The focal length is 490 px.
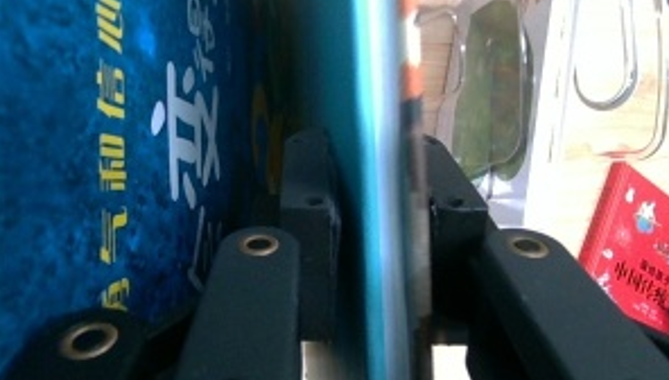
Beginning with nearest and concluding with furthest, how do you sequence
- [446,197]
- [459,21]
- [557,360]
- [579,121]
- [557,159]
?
1. [557,360]
2. [446,197]
3. [557,159]
4. [459,21]
5. [579,121]

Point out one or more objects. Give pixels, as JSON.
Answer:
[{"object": "teal cover", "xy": [365, 62]}]

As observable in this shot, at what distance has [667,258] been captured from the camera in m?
0.473

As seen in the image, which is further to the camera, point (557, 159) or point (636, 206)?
point (636, 206)

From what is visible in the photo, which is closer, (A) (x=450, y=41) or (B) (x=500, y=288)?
(B) (x=500, y=288)

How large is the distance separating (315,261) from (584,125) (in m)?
0.440

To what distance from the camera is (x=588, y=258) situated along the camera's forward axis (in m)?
0.437

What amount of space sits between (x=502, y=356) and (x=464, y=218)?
0.068 feet

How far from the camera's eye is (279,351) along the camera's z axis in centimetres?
5.5

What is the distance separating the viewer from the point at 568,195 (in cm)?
44.1

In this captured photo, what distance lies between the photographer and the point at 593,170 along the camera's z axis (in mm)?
453

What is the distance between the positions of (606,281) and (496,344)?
0.431 metres

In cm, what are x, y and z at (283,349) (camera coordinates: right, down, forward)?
(-0.6, 1.8, 5.6)

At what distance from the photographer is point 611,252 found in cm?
44.5

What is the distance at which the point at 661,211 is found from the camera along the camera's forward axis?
47.1cm

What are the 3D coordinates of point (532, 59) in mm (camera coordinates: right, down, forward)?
(107, -71, 268)

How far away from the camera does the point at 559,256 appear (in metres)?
0.075

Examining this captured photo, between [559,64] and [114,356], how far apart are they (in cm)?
26.3
